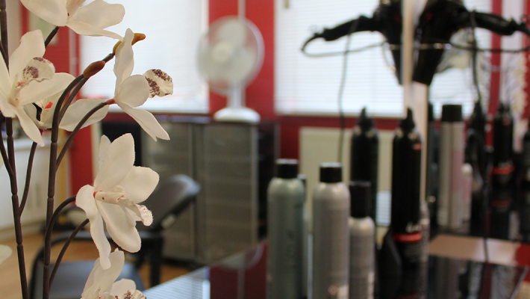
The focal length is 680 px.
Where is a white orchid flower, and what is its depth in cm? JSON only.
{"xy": [118, 196], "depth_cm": 58.7}
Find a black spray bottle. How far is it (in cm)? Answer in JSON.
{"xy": [407, 202], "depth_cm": 103.5}
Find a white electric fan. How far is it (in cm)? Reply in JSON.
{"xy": [231, 63], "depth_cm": 247.4}
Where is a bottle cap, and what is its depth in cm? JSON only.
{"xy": [360, 199], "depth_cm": 92.0}
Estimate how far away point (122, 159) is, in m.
0.597
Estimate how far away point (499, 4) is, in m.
2.205
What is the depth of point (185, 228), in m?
2.718
